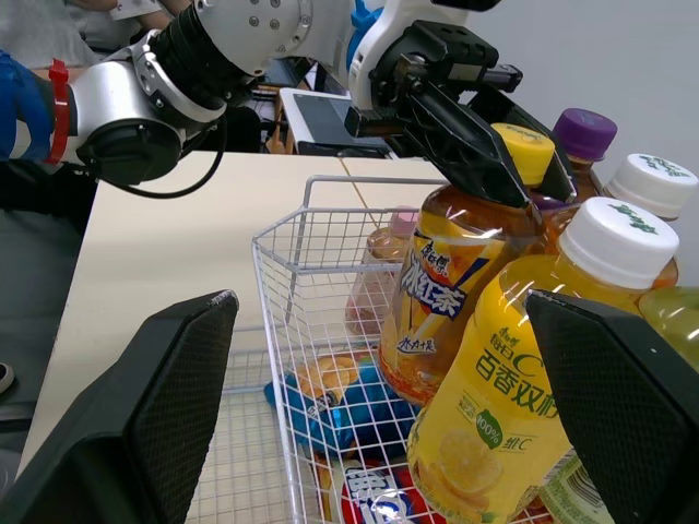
**Question:** Relative to the spot at pixel (418,348), how far back does the spot at pixel (353,366) sit? A rough figure will do. Use a full sentence.
**Answer:** How much farther the spot at pixel (353,366) is than the spot at pixel (418,348) from the camera: 9 cm.

**Question:** Please tell me the depth of the spot at pixel (188,403) as seen from the camera. A rough figure will do. Use a full sentence.
**Answer:** From the look of it, the spot at pixel (188,403) is 7 cm from the camera.

**Question:** As seen in the photo, which lies farther from the camera: the spot at pixel (436,476) or the spot at pixel (311,149)? Use a full sentence.
**Answer:** Between the spot at pixel (436,476) and the spot at pixel (311,149), the object deeper in the scene is the spot at pixel (311,149).

**Question:** Can you estimate how far the spot at pixel (311,149) is from the spot at pixel (436,476)? A rough figure will do. Use a full sentence.
**Answer:** The straight-line distance between the spot at pixel (436,476) and the spot at pixel (311,149) is 97 cm.

**Question:** Distance of the spot at pixel (418,348) relative to the spot at pixel (353,366)? A rough figure will do. Use a full sentence.
**Answer:** distance from the spot at pixel (353,366) to the spot at pixel (418,348) is roughly 11 cm

**Question:** From the camera, how far is the spot at pixel (248,412)? A rough figure will do. Use a full sentence.
**Answer:** From the viewpoint of this photo, the spot at pixel (248,412) is 38 cm away.

**Question:** Tell me how far into the scene the spot at pixel (451,257) sits, measured from the camera. A rough figure will do. Tell me briefly.
**Answer:** The depth of the spot at pixel (451,257) is 19 cm.

